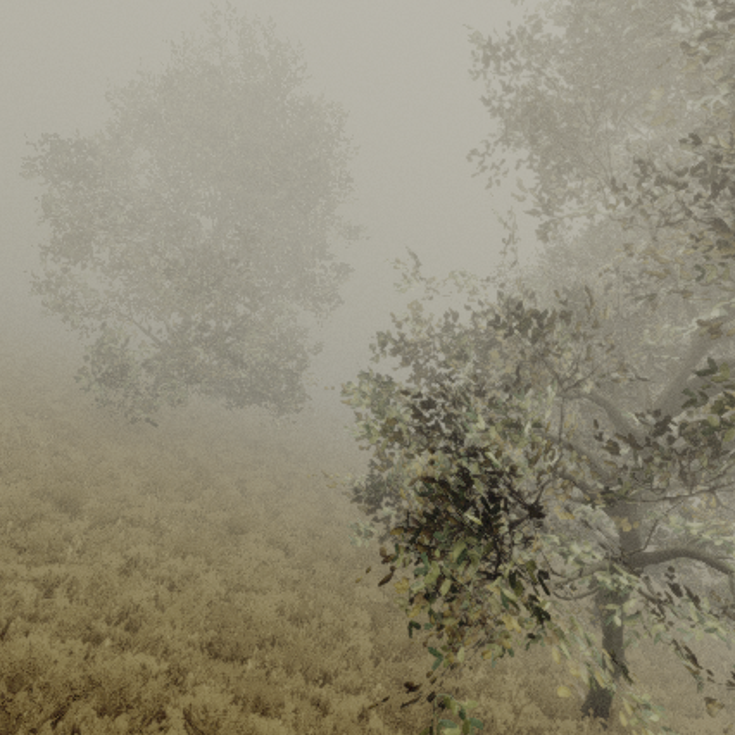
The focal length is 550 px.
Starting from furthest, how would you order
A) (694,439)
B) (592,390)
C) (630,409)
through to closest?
(630,409), (592,390), (694,439)

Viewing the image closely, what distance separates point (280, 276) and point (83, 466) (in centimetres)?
1418

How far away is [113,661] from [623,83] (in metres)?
13.2

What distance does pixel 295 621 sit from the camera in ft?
33.7

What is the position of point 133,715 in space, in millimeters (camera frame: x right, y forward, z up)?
(-2664, 6896, -4013)

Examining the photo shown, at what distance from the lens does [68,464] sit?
15.0 meters

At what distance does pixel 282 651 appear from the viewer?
29.2 ft

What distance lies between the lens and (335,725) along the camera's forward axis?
295 inches

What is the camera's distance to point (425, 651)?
33.7 feet

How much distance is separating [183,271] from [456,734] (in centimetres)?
1953

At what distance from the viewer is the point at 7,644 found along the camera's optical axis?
7.66m

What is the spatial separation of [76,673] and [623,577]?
7168 mm

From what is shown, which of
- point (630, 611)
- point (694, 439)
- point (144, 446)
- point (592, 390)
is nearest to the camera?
point (694, 439)

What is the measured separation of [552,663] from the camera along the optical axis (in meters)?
11.7

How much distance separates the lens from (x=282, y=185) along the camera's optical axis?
21.5 meters

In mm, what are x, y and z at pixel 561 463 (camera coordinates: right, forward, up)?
(2347, 6468, -1135)

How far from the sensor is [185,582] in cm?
1069

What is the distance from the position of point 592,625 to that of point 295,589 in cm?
890

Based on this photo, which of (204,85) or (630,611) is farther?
(204,85)

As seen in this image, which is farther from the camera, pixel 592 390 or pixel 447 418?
pixel 592 390

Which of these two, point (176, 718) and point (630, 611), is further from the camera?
point (630, 611)

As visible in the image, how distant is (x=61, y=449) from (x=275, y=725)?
1170 centimetres
